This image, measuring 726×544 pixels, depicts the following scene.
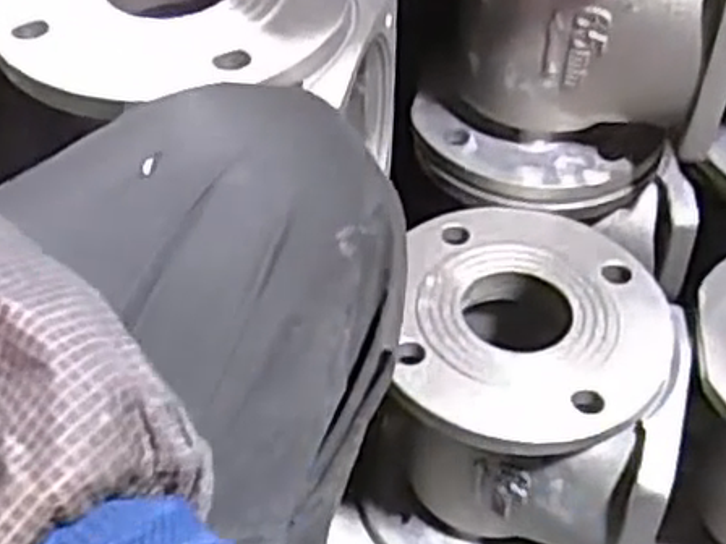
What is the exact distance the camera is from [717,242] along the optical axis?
2.235 feet

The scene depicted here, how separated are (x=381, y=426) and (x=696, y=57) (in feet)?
1.18

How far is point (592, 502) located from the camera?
611mm

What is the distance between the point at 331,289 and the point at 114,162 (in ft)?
0.28

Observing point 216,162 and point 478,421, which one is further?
point 478,421

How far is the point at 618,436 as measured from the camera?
0.60 meters

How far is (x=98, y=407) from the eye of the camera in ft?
0.76

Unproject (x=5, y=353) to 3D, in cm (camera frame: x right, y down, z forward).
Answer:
(-8.4, 1.9, 24.2)

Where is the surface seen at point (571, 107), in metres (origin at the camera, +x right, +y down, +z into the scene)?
(0.131, -0.104, 0.665)

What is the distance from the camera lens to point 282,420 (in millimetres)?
355

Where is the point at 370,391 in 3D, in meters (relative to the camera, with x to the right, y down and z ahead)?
(0.002, 0.042, 0.369)

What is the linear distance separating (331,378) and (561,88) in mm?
352

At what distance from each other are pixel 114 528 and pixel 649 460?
40.4 cm

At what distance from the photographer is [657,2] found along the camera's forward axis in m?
0.60

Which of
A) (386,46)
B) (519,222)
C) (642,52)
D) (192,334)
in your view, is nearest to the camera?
(192,334)

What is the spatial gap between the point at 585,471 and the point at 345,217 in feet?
1.06

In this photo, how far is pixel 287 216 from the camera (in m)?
0.34

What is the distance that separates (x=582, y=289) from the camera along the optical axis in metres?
0.64

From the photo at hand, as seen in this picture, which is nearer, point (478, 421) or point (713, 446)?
point (478, 421)

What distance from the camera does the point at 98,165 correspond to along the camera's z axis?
1.137 feet

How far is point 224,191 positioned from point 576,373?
1.067ft

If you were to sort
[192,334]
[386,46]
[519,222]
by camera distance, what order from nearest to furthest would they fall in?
[192,334]
[386,46]
[519,222]

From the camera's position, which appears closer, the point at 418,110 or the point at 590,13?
the point at 590,13
